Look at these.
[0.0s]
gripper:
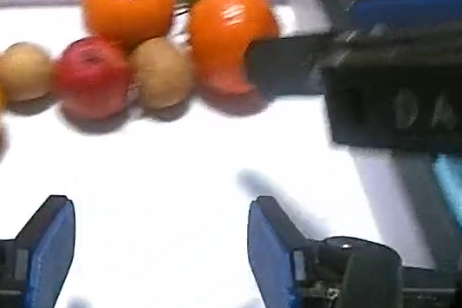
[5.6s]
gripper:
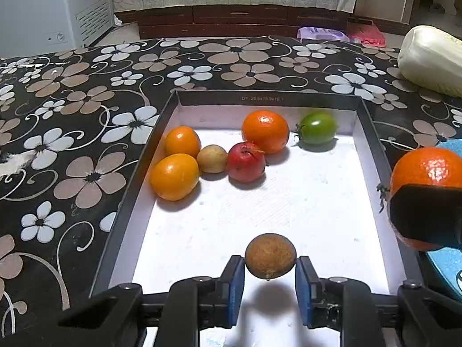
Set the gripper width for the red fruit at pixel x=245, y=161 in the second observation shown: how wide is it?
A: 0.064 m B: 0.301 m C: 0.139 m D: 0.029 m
D
